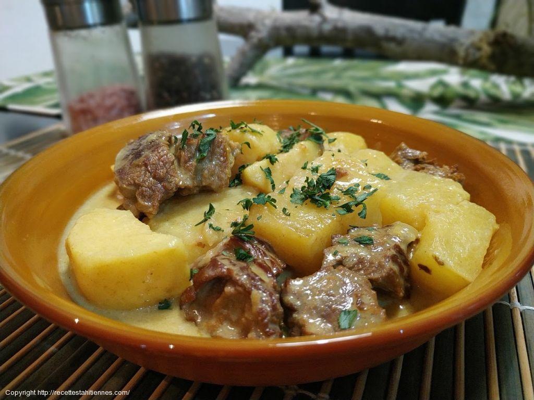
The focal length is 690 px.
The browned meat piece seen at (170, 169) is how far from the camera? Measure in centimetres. Around 28.6 cm.
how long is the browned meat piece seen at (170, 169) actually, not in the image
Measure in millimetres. Maybe 52 mm.
